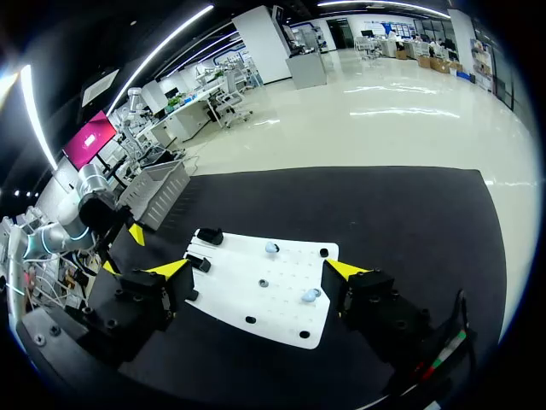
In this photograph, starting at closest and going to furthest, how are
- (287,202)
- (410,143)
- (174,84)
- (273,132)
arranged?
(287,202), (410,143), (273,132), (174,84)

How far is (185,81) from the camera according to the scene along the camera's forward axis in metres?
5.150

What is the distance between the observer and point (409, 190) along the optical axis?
0.829 ft

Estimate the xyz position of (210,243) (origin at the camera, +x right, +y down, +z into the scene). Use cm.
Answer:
(-10.5, 8.9, 34.6)

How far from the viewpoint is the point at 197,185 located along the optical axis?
53.3cm

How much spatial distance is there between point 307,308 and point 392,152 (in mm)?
1614

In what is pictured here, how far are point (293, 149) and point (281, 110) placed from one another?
1325 millimetres

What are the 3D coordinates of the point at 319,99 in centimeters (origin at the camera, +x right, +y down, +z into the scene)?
(94.6, -166.6, 257.9)

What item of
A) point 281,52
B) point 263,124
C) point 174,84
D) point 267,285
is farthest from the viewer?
point 174,84

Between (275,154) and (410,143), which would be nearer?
(410,143)

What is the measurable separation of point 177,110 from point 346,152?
10.984 feet

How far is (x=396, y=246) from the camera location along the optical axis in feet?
0.686

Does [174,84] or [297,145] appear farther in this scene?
[174,84]

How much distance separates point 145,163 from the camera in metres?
2.102

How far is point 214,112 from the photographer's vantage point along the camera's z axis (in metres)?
3.224

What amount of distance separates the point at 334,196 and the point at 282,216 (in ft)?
0.344

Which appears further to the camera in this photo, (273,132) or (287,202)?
(273,132)

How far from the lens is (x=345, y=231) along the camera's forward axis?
264mm

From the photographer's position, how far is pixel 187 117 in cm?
347.2

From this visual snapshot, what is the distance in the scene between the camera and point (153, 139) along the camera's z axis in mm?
3672

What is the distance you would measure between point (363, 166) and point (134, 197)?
843 mm

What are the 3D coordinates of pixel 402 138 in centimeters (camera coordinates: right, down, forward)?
(137.4, -59.8, 131.2)

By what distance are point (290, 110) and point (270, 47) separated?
2.770 metres
